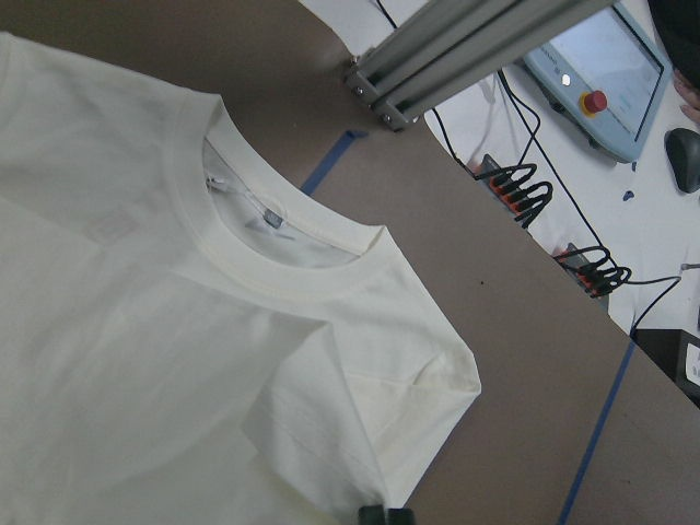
aluminium post position in the image = [459, 49]
pixel [181, 338] ↔ pixel [561, 398] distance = 37.2 cm
the collar at [272, 256] distance from lens = 39.2 cm
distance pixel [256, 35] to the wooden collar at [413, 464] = not in frame
far object pixel [601, 93] vs pixel [93, 111] = pixel [601, 93]
